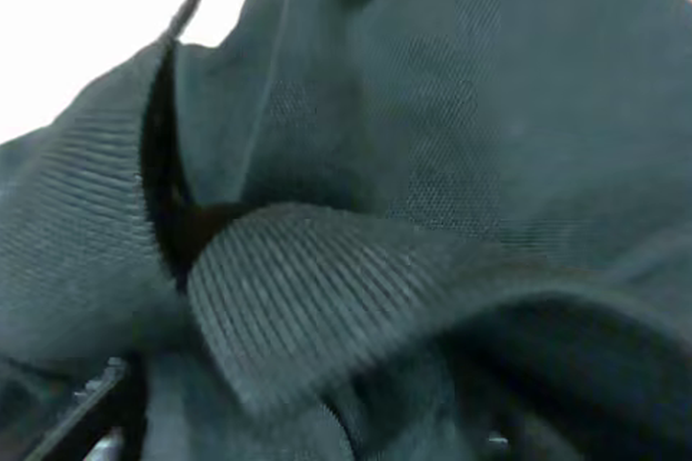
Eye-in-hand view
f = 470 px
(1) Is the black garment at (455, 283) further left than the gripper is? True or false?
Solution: False
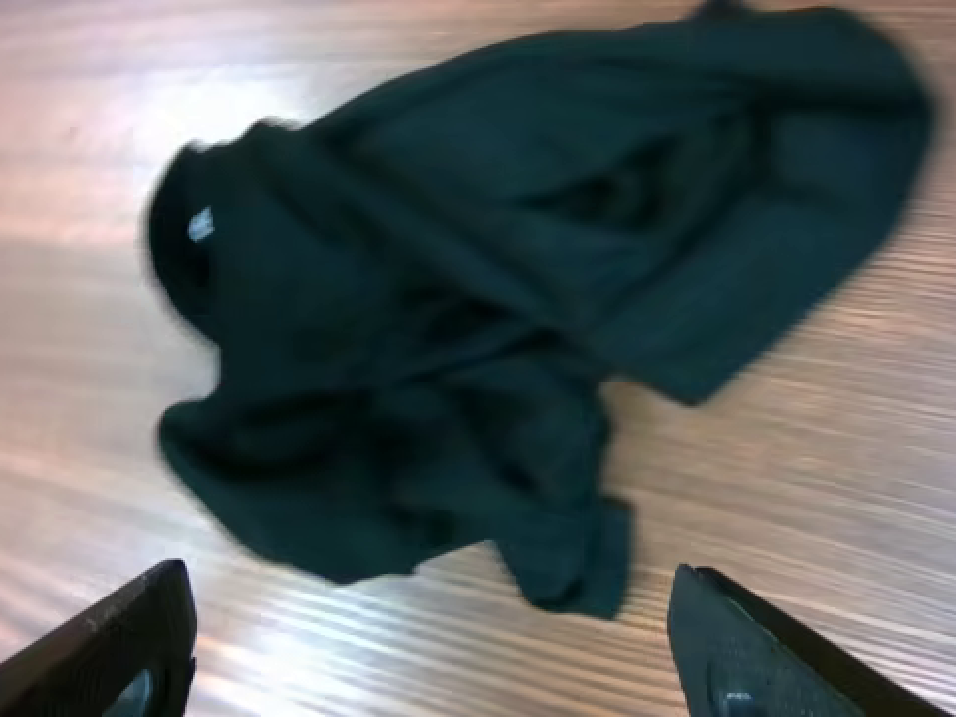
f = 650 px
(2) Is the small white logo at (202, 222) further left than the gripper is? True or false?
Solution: True
